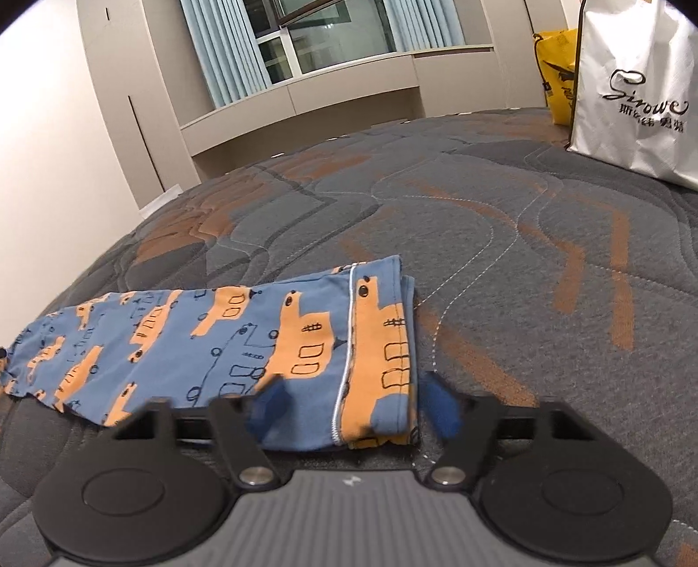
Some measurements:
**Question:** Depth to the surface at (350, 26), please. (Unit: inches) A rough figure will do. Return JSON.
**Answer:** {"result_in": 75}

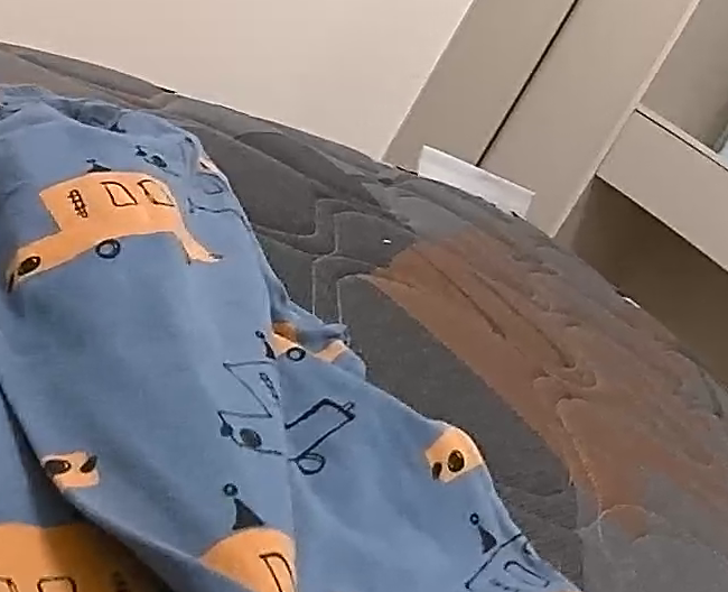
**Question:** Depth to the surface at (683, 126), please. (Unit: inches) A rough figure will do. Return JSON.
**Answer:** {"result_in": 80}

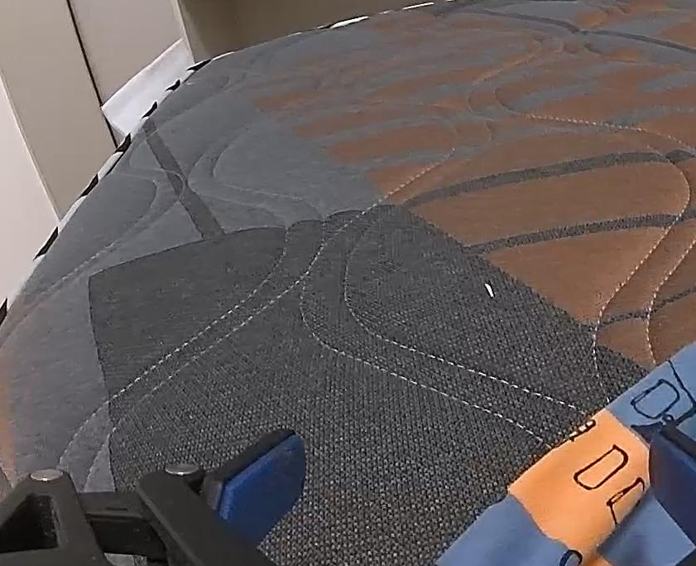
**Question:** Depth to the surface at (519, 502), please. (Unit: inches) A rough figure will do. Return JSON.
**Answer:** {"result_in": 6}

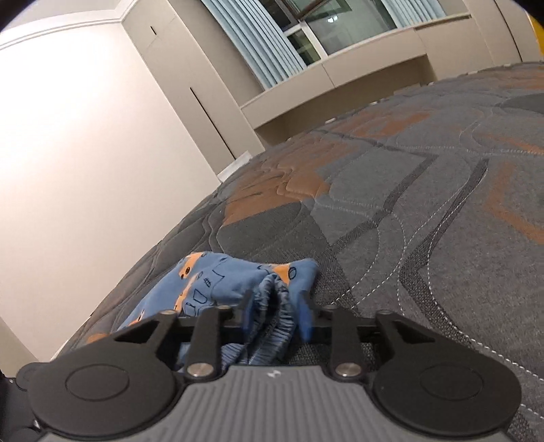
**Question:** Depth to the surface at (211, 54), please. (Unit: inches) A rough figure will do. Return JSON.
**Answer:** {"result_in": 62}

